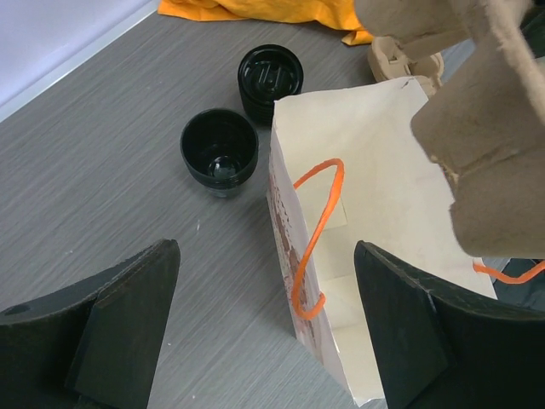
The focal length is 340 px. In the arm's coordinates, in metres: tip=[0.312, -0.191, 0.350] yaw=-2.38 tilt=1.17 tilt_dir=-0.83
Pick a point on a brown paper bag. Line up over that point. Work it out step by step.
Brown paper bag: at (375, 214)
Going straight down, the gripper lands at: (254, 288)
Gap right in the image ≈ 0.135 m
Gap up in the image ≈ 0.076 m
Image right, in the arm's axes = (cos(yaw), sin(yaw)) = (cos(-2.38), sin(-2.38)) = (-0.724, -0.690)
Image up, in the arm's axes = (-sin(yaw), cos(yaw)) = (0.690, -0.724)
Move = gap right * image right + gap up * image up = 0.135 * (-0.724, -0.690) + 0.076 * (0.690, -0.724) = (-0.045, -0.148) m
New position = tip + move = (0.312, -0.191) + (-0.045, -0.148) = (0.267, -0.339) m
Length of the move = sqrt((-0.045)^2 + (-0.148)^2) = 0.155 m
Lined up before moving (within 0.02 m)? 0.155 >= 0.02, so no
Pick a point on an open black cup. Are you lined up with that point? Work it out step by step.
Open black cup: at (219, 152)
Going straight down, the gripper lands at: (254, 288)
Gap right in the image ≈ -0.052 m
Gap up in the image ≈ 0.178 m
Image right, in the arm's axes = (cos(yaw), sin(yaw)) = (cos(-2.38), sin(-2.38)) = (-0.724, -0.690)
Image up, in the arm's axes = (-sin(yaw), cos(yaw)) = (0.690, -0.724)
Move = gap right * image right + gap up * image up = -0.052 * (-0.724, -0.690) + 0.178 * (0.690, -0.724) = (0.160, -0.093) m
New position = tip + move = (0.312, -0.191) + (0.160, -0.093) = (0.472, -0.284) m
Length of the move = sqrt(0.160^2 + (-0.093)^2) = 0.185 m
Lined up (within 0.02 m)? 0.185 >= 0.02, so no
